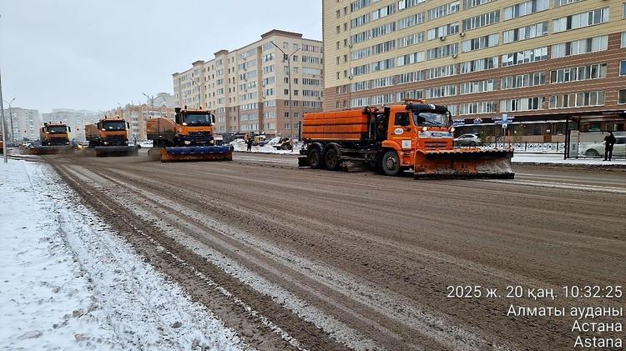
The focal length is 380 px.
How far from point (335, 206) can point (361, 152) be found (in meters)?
8.38

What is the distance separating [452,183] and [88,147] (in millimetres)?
33660

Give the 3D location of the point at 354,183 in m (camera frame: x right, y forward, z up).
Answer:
(1.33, 12.32, -0.24)

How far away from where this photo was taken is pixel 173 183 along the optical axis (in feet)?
40.9

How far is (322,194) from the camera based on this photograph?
973cm

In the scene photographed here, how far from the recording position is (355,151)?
16.5 meters

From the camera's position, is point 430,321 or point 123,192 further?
point 123,192

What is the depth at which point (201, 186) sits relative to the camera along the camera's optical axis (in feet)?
37.9

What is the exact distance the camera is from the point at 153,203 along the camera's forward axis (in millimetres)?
8641

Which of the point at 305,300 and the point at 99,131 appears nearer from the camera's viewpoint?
the point at 305,300

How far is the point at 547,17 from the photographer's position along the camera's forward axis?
154 feet

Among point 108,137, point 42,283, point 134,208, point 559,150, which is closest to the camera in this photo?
point 42,283

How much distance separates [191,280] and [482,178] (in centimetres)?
1161

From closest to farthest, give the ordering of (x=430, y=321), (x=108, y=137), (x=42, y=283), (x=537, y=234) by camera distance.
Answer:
1. (x=430, y=321)
2. (x=42, y=283)
3. (x=537, y=234)
4. (x=108, y=137)

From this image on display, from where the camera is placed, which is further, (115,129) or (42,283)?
(115,129)

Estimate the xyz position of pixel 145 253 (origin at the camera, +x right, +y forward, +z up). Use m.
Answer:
(-2.21, 5.04, -1.03)

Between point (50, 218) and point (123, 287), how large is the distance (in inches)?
165

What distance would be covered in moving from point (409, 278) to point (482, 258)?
1.18 m

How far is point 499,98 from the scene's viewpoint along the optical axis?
174 ft

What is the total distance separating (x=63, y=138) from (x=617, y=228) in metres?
42.1

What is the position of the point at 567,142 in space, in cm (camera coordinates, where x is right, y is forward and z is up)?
(1595, 2388, 204)

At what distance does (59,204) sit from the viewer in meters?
8.55

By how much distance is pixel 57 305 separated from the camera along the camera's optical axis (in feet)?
11.1
